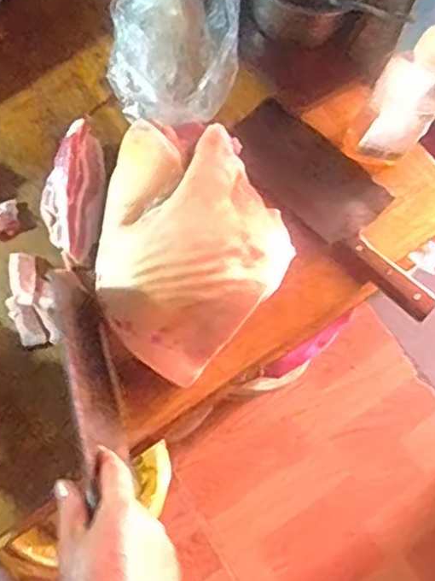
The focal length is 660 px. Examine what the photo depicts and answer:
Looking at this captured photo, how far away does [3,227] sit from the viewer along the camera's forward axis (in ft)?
2.29

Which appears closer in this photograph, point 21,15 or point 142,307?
point 142,307

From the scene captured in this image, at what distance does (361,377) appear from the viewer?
1.51 metres

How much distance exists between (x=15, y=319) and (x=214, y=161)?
0.26 m

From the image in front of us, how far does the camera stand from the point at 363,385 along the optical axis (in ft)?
4.95

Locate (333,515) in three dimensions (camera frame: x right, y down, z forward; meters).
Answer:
(0.224, 0.440, 1.411)

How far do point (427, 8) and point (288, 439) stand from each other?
1.00 m

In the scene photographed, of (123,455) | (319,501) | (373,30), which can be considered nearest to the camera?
(123,455)

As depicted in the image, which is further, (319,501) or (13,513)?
(319,501)

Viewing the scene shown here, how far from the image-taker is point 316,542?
4.610 feet

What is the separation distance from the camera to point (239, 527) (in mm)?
1423

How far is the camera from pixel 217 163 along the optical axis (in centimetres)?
65.1

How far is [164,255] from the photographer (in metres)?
0.63

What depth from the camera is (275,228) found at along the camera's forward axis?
672 mm

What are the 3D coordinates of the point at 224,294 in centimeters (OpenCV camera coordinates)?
(0.6, 0.2, 63.3)

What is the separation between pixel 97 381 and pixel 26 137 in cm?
30.8

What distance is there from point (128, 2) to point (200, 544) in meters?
1.09

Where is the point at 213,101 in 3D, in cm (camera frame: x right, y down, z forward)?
(-0.4, -21.3, 72.5)

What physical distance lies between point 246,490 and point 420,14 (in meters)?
1.05

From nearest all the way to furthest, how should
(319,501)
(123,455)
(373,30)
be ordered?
(123,455) < (373,30) < (319,501)

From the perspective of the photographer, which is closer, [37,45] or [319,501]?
[37,45]

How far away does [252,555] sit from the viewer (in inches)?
55.55

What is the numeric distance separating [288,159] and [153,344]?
27.7 cm
